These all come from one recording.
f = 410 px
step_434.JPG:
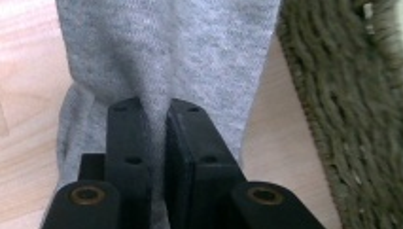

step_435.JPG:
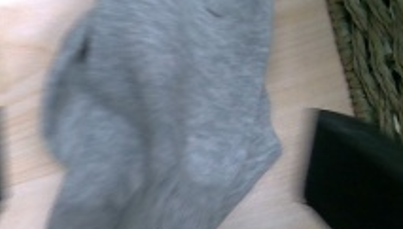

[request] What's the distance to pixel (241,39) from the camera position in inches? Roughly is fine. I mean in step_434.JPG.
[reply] 6
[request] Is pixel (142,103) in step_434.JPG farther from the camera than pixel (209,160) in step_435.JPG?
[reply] No
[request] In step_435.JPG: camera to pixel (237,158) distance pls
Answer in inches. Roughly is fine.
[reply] 7
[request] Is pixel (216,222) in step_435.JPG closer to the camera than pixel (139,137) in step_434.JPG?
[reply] No
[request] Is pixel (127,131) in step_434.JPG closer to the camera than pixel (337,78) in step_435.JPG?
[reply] Yes
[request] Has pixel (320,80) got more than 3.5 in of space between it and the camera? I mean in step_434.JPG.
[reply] Yes
